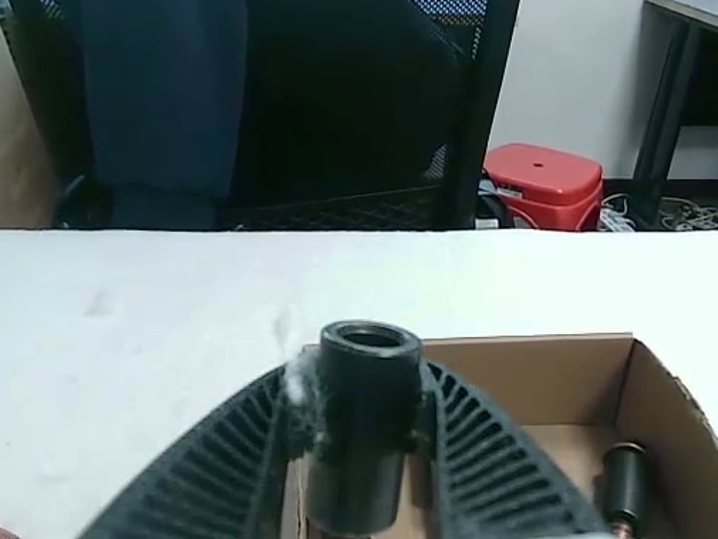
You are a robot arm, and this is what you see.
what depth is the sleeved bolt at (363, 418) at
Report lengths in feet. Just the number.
0.4
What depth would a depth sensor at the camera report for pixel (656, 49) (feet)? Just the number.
9.1
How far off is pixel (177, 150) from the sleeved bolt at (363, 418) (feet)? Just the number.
1.6
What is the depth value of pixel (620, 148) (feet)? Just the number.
9.9
